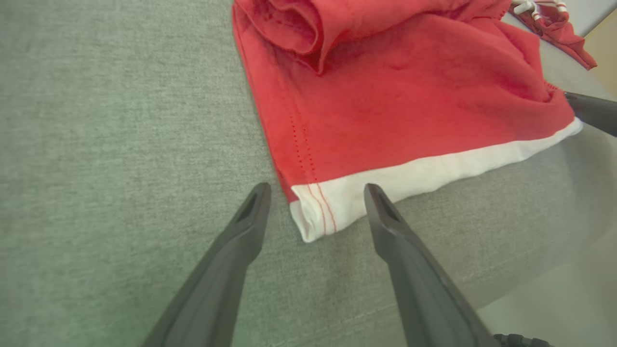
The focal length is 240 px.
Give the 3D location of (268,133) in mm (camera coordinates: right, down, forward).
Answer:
(-19, -23, 111)

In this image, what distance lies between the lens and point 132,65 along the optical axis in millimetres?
105

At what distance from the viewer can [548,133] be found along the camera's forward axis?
161 millimetres

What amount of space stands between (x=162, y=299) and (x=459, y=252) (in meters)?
0.151

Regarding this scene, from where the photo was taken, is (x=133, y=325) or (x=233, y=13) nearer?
(x=133, y=325)

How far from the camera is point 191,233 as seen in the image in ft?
0.290

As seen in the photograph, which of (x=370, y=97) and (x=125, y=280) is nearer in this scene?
(x=125, y=280)

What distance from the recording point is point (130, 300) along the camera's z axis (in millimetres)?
79

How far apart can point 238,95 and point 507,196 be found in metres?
0.190

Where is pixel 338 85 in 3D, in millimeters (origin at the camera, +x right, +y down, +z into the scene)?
(17, -55, 132)

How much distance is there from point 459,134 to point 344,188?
3.61 inches

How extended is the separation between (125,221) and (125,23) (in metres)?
0.104

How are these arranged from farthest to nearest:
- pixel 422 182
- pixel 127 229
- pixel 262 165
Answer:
pixel 422 182, pixel 262 165, pixel 127 229

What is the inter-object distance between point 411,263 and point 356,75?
0.361 feet

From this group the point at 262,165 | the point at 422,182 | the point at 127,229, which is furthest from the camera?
the point at 422,182

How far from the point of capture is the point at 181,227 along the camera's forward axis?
88mm

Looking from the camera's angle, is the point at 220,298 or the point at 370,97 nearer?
the point at 220,298

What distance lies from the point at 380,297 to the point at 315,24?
0.421 feet

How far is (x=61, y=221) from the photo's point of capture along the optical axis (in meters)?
0.077

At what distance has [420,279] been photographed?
0.214ft

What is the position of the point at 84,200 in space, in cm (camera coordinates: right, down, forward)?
(-8.1, 0.7, 8.0)

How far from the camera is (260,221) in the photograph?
0.087m

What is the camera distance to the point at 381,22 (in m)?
0.110
